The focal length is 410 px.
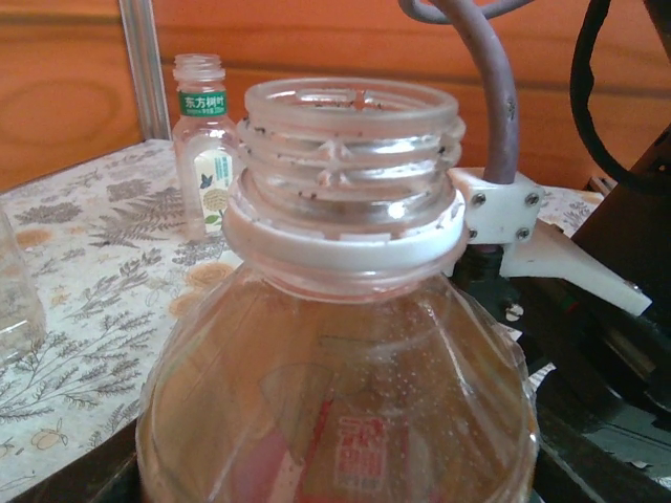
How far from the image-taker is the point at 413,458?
0.065 m

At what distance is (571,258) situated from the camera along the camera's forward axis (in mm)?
126

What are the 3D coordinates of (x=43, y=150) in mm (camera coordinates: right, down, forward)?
(-408, -140, 564)

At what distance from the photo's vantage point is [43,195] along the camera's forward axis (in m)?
0.473

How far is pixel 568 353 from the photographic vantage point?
0.132m

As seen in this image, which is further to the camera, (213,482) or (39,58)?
(39,58)

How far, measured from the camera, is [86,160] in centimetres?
62.1

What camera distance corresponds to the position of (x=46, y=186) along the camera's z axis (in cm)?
49.9

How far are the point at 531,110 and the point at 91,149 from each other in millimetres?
667

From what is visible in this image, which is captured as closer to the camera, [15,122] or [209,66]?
[209,66]

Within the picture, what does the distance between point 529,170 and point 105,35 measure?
2.242 ft

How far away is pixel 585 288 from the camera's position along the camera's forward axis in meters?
0.128

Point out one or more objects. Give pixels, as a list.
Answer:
- amber bottle (336,346)

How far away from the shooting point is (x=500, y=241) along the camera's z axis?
11.8cm

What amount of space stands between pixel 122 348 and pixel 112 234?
0.576 ft

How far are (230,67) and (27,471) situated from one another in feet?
2.027

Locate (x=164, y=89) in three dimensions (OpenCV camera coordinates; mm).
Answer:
(-301, -282, 711)

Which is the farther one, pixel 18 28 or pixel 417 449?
pixel 18 28
